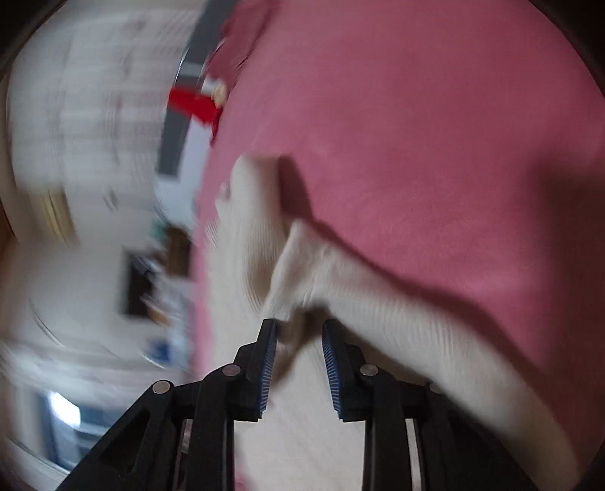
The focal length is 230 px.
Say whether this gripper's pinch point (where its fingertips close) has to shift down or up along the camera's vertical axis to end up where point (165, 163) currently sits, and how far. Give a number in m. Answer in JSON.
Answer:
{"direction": "up", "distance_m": 0.815}

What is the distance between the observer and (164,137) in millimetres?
1311

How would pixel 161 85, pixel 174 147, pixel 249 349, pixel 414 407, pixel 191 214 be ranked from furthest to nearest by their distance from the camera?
pixel 191 214 → pixel 174 147 → pixel 161 85 → pixel 249 349 → pixel 414 407

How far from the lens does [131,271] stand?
6.092 ft

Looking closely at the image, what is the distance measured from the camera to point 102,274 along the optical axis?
5.812 ft

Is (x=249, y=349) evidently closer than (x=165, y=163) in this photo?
Yes

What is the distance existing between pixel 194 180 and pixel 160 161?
33.8 centimetres

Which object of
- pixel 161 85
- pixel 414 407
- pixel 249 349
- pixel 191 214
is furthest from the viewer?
pixel 191 214

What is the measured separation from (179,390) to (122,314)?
2.381 m

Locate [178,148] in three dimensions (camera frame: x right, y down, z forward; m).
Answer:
(-0.881, -0.851, 1.408)

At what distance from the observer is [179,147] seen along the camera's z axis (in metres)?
1.405

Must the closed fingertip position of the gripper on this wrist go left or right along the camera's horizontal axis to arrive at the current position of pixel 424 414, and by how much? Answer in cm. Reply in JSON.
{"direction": "right", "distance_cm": 3.9}

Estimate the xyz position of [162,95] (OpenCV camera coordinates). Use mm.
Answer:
(-904, -1122, 1054)

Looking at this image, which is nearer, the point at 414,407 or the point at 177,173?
the point at 414,407

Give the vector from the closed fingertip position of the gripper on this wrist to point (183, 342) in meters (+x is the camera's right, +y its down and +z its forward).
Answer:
(-0.704, 0.452, 1.123)

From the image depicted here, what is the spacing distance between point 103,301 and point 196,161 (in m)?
1.626

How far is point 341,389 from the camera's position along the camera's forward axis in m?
0.067

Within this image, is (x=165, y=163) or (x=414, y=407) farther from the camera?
(x=165, y=163)

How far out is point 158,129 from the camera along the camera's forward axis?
1.248 metres

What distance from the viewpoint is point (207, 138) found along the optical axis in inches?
55.27

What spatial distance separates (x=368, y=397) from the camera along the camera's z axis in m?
0.063

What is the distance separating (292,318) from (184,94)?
1.611 meters

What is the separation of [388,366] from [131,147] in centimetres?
201.8

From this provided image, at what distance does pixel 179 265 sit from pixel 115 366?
115.1cm

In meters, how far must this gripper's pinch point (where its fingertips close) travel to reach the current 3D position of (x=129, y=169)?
2.079

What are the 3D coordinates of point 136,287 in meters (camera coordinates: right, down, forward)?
(-1.545, 0.239, 1.833)

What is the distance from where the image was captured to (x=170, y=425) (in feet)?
0.161
